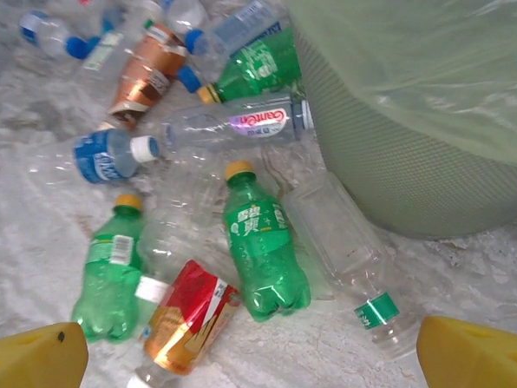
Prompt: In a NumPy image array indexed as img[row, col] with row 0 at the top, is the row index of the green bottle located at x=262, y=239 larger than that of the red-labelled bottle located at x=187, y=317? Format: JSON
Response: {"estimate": "no"}

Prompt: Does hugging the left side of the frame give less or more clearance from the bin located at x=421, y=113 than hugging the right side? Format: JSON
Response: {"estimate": "more"}

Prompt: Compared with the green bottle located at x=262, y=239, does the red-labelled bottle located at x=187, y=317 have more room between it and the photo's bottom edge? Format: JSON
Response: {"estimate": "no"}

